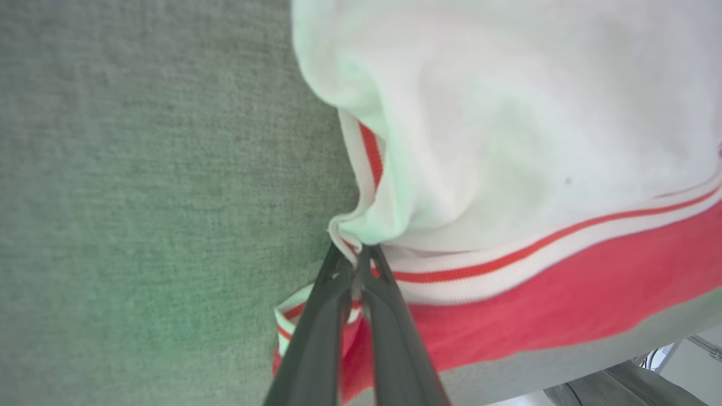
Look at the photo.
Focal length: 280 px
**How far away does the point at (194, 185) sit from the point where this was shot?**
7.4 cm

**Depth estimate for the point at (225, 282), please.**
8.7 cm

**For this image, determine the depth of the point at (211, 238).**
8.1 cm

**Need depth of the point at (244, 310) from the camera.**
9.2 cm

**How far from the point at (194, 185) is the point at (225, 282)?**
3.3 cm

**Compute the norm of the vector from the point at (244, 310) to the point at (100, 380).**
5.4 cm

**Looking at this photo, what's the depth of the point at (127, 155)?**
6.5 cm

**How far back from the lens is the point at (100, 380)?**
8.8 cm

